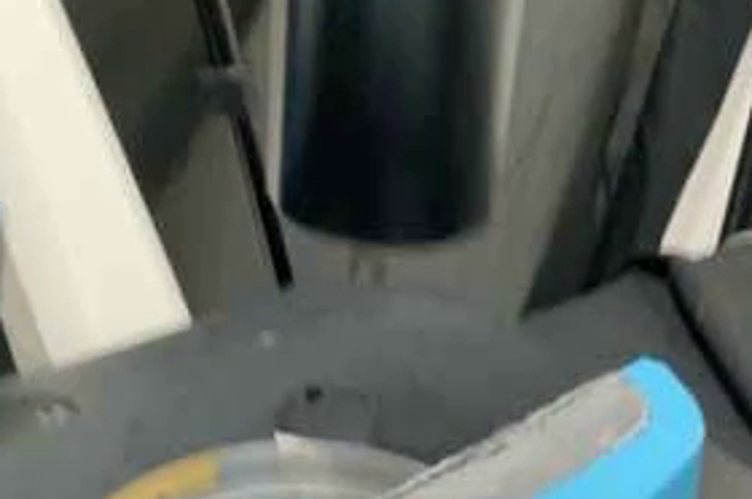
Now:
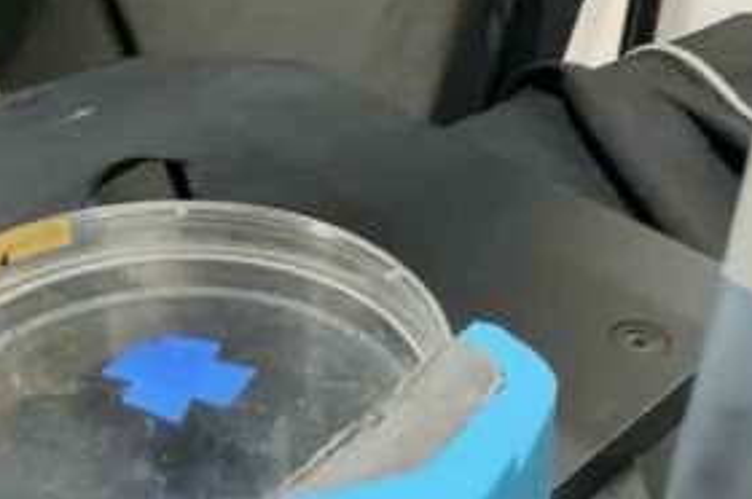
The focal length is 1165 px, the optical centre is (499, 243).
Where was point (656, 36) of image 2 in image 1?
out of view
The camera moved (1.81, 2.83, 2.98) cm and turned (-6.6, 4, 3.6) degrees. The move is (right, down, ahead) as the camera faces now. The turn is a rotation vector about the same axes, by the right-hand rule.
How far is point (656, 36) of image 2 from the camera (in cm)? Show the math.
In image 1: out of view, so can't triangulate
Estimated depth ≈ 107.7 cm
